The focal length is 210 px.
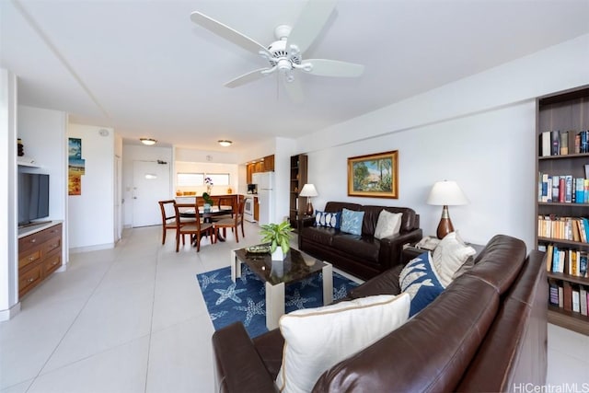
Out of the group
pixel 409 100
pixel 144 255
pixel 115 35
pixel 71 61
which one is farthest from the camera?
pixel 144 255

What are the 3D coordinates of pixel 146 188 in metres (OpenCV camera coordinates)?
(-4.27, -0.24, 6.21)

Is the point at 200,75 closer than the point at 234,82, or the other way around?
the point at 234,82

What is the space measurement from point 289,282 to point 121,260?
3.24 metres

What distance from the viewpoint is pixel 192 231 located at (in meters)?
3.98

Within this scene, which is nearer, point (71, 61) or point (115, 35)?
point (115, 35)

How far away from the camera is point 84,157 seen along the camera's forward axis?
3.92 meters

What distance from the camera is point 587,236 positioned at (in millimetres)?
1733

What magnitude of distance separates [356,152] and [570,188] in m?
2.57

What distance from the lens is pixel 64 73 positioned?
87.6 inches

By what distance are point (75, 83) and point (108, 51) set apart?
992 millimetres

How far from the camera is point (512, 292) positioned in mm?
868

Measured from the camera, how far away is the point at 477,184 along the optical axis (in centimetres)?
251

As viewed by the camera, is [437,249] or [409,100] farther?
[409,100]

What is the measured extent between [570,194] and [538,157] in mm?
376

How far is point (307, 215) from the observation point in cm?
470

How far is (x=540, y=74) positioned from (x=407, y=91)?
1155 millimetres

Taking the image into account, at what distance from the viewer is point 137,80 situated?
2.41 metres

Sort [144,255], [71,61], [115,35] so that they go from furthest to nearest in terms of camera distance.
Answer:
[144,255] → [71,61] → [115,35]

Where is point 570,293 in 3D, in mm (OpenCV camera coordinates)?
(2373, 832, 1848)

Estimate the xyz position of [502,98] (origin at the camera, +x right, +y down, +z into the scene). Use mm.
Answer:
(2132, -998, 2195)

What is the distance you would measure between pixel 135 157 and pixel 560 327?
8.25m

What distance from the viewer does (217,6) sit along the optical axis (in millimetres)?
1442
